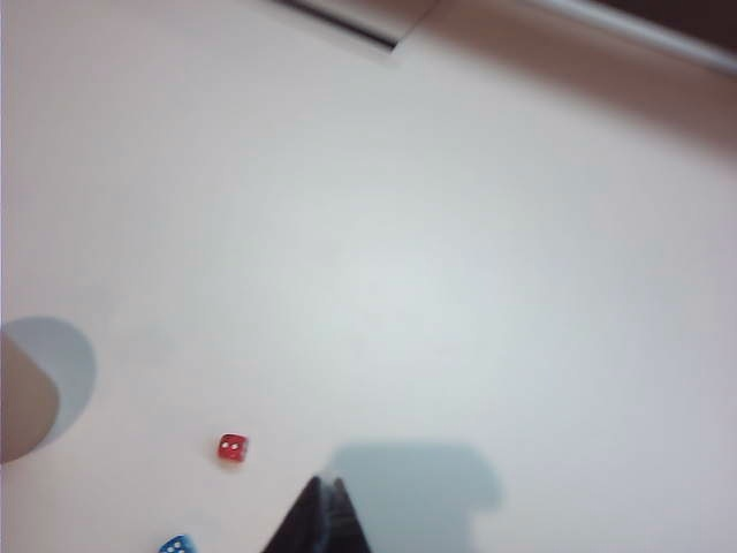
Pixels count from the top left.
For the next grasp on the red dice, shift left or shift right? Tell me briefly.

Hmm, left.

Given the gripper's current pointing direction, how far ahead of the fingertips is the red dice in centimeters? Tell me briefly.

Still 12.1cm.

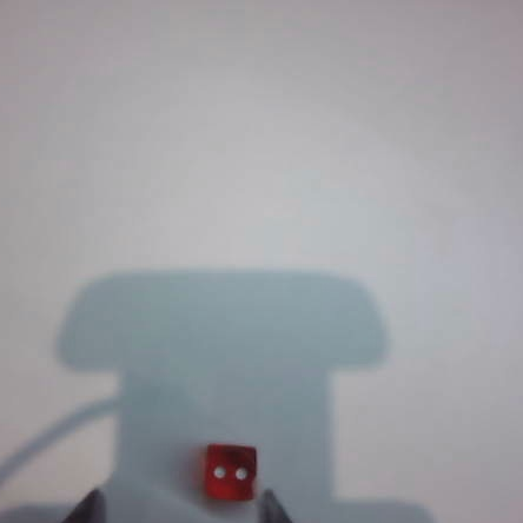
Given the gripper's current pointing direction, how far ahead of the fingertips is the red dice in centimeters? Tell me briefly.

Still 2.4cm.

